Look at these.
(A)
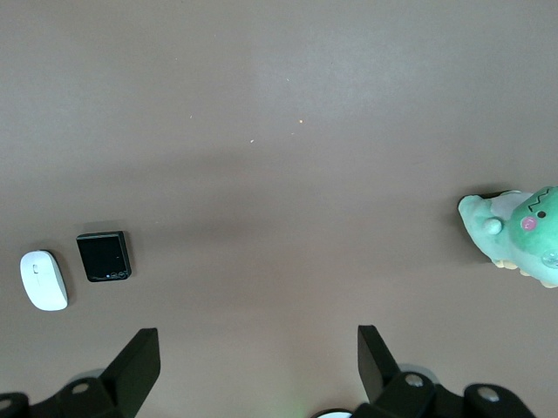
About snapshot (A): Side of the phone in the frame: left.
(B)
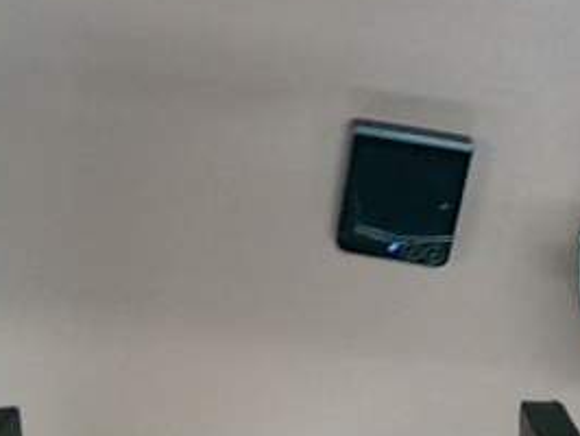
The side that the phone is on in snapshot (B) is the right.
